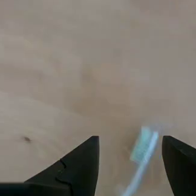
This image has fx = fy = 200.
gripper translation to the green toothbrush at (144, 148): 0.02 m right, then 0.04 m down, then 0.06 m forward
